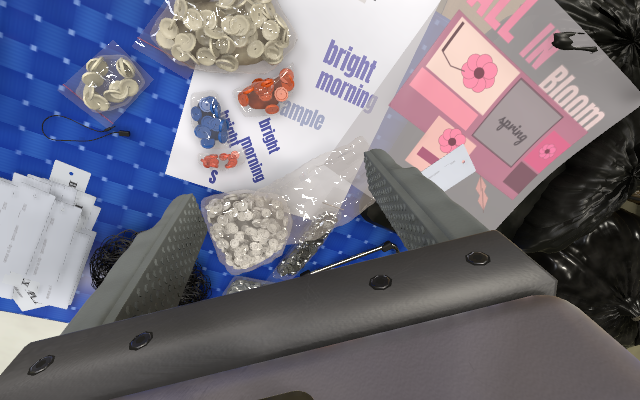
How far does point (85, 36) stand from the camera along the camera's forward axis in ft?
1.027

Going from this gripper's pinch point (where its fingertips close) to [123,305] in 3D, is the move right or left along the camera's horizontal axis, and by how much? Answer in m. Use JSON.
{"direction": "left", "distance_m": 0.039}

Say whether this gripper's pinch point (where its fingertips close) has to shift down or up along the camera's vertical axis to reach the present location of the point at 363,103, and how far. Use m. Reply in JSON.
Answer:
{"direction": "up", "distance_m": 0.106}

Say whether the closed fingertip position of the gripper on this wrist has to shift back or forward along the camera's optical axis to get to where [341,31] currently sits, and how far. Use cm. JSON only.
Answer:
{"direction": "forward", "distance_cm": 16.2}

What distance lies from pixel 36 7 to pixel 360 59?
305 millimetres

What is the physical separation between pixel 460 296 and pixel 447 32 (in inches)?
13.73

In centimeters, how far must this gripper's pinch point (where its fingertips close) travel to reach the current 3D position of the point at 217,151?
22.0

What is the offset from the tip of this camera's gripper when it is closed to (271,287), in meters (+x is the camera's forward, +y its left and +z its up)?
(-0.110, -0.009, -0.024)

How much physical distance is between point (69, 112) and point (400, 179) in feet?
1.175

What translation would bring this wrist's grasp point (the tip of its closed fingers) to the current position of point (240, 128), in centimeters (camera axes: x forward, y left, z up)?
(18.5, 6.8, 7.5)

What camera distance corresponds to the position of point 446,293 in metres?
0.062

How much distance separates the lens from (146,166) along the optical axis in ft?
1.214

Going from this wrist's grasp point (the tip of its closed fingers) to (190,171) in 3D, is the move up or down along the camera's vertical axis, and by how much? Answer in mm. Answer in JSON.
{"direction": "up", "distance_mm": 28}

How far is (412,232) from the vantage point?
0.392 ft

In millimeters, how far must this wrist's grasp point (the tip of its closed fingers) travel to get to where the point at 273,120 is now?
208

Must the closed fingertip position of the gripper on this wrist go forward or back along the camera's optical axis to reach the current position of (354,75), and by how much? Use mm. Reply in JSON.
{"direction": "forward", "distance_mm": 182}

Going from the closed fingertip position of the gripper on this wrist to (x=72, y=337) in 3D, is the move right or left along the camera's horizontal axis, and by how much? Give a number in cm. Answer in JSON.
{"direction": "left", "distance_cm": 3.5}

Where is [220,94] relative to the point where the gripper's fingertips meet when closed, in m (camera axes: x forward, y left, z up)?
(0.168, 0.085, 0.107)

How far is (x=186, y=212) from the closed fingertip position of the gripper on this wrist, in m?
0.051

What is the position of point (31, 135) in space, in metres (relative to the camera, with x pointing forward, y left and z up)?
(0.339, 0.294, 0.066)
